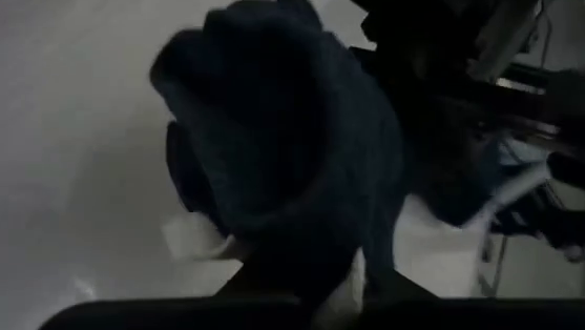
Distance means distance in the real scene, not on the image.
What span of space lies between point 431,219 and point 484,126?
333mm

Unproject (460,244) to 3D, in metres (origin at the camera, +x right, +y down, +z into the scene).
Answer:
(0.243, 0.115, 0.498)

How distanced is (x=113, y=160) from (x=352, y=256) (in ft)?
0.677

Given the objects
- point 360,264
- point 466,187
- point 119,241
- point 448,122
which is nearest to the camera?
point 360,264

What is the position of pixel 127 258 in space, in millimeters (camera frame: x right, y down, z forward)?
(-111, 63, 223)

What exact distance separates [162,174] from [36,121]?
8.4cm

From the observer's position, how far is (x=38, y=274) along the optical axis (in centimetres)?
19.2

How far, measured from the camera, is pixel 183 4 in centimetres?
28.0

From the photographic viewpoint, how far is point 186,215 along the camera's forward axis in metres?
0.254

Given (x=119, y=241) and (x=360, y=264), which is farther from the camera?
(x=119, y=241)

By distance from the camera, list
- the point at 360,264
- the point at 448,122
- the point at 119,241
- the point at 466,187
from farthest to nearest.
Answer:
the point at 466,187
the point at 119,241
the point at 448,122
the point at 360,264

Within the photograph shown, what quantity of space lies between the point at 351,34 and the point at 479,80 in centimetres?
28.5

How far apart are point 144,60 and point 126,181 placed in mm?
93

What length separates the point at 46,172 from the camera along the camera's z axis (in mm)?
202

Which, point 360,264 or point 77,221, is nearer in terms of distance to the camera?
point 360,264

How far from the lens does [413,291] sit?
0.061m

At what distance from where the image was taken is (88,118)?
222mm

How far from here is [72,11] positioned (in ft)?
0.743

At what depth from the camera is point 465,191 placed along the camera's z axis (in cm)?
43.8

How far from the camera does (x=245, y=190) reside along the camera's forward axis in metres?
0.091

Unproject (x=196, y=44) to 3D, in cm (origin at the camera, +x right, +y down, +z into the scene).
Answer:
(-2.7, -3.4, 9.5)

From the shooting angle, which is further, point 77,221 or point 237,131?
point 77,221

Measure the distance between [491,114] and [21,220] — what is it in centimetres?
25.3
